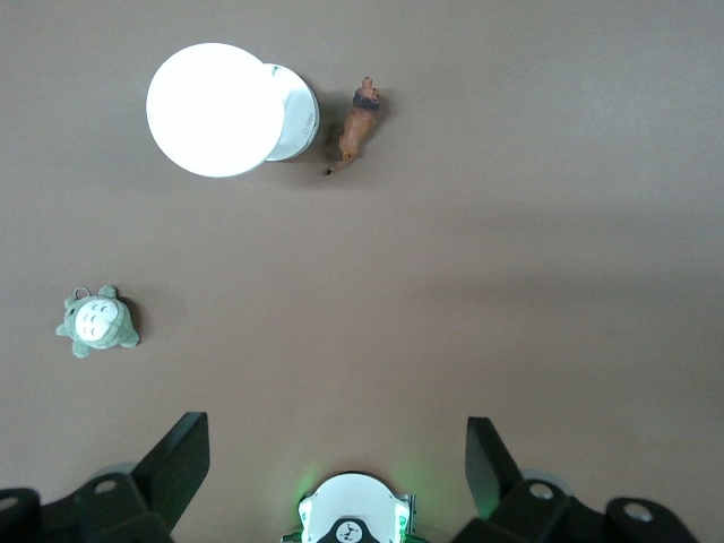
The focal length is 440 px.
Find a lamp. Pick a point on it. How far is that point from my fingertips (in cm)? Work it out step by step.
Where the fingertips would meet: at (338, 442), depth: about 16.4 cm
Lamp: at (227, 112), depth: about 37.8 cm
Ahead = object depth - fingertip depth = 37.8 - 16.4 = 21.4 cm
Right of the fingertips: about -10.9 cm
Down from the fingertips: about -20.4 cm
Straight-line distance = sqrt(ahead^2 + right^2 + down^2) = sqrt(21.4^2 + (-10.9)^2 + (-20.4)^2) = 31.5 cm
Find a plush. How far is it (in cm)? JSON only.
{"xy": [96, 322], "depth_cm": 62.0}
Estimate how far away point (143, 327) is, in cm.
68.3
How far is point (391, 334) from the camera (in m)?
0.67
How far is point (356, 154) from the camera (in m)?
0.60
